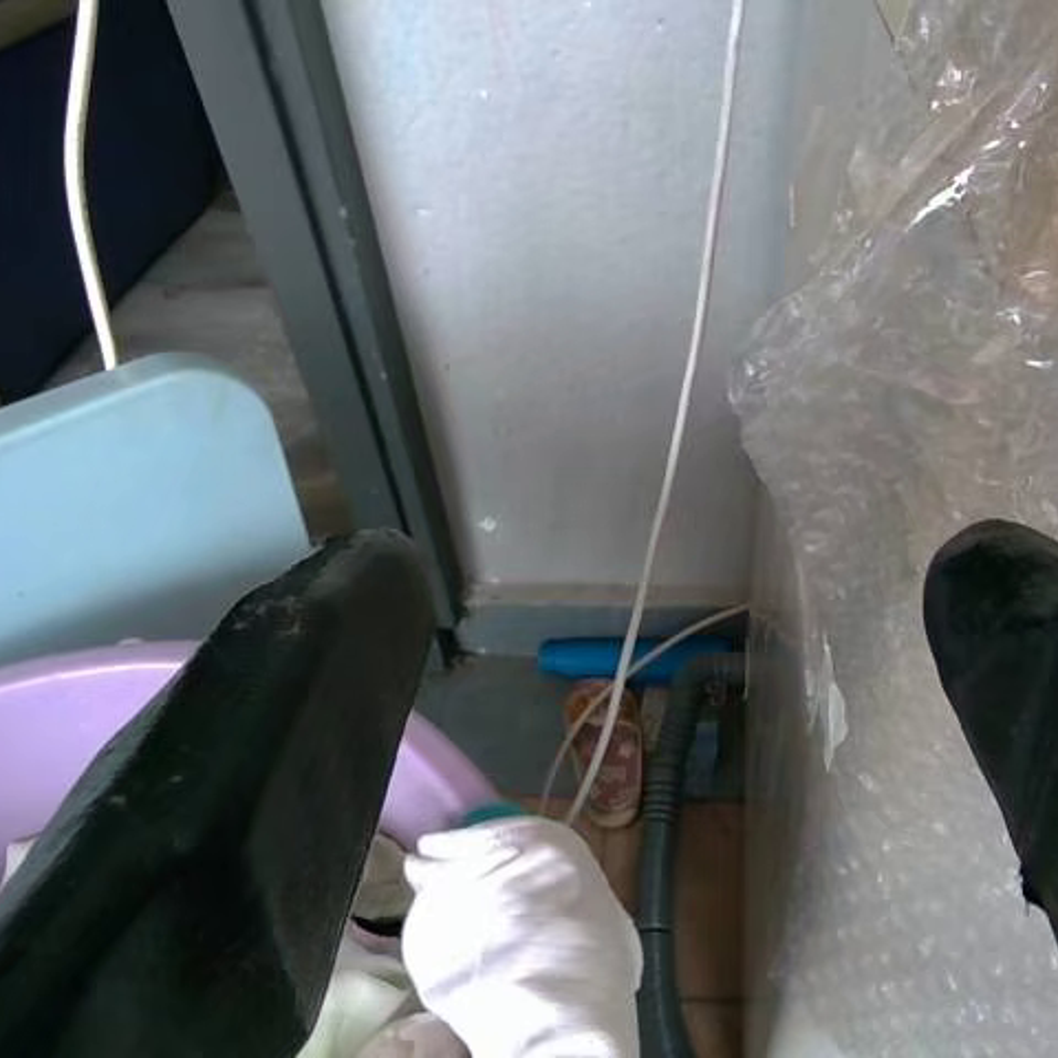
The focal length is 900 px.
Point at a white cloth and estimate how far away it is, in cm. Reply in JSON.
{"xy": [521, 948], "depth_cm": 25.0}
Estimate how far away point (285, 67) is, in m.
0.606
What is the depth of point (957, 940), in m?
0.250
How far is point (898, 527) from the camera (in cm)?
18.5
